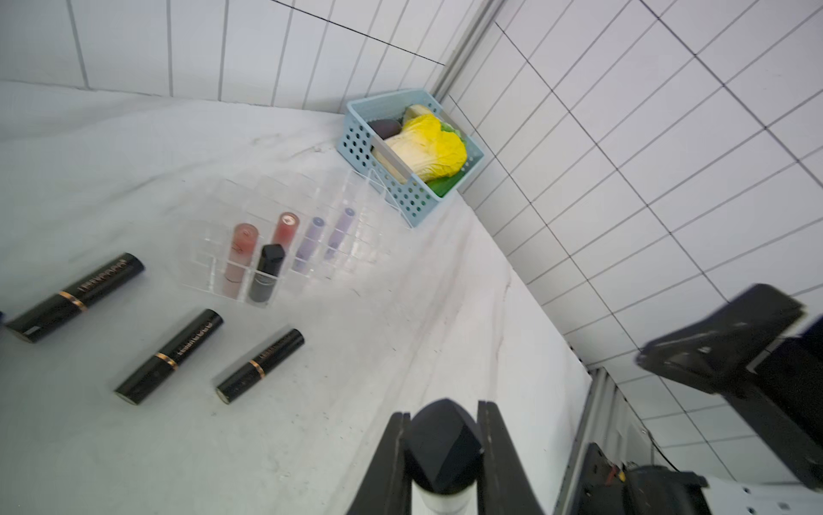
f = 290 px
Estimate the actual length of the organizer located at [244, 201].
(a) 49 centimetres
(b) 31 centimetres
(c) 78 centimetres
(b)
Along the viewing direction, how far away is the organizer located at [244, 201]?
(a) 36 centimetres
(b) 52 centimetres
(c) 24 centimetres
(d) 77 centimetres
(a)
